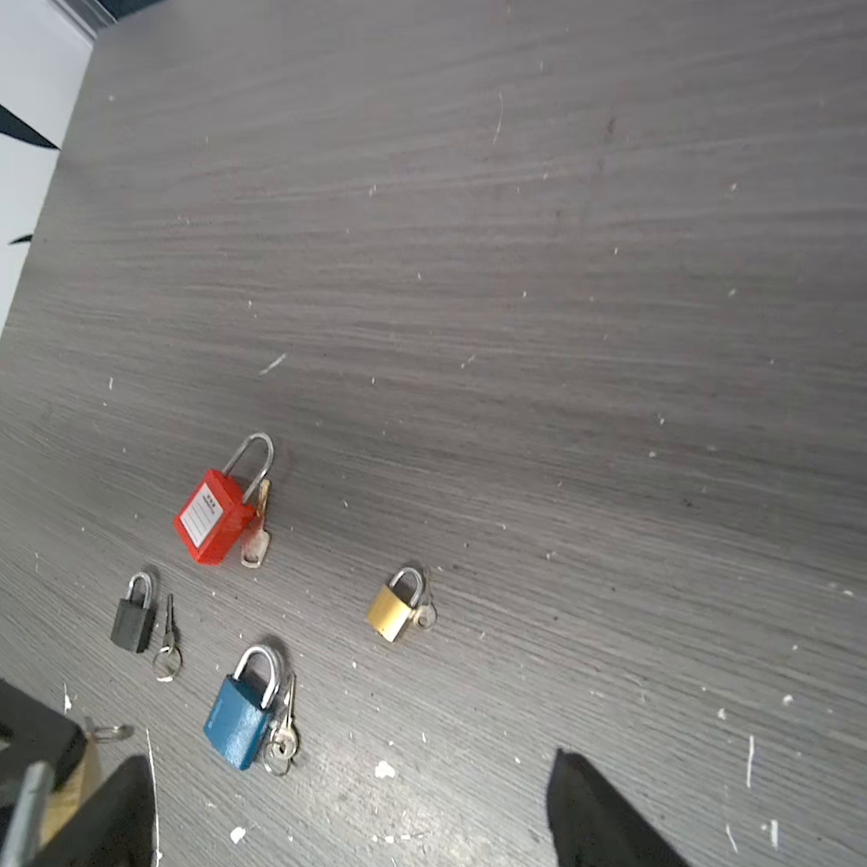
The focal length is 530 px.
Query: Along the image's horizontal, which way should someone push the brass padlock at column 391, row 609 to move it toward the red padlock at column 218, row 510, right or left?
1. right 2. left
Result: 2.
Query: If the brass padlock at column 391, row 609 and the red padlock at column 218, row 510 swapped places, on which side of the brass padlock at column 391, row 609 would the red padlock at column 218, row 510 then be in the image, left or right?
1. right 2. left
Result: 1.
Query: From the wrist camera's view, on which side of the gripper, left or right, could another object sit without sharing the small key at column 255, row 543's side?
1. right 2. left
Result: 1.
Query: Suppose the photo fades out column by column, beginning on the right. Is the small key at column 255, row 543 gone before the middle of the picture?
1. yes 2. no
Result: 2.
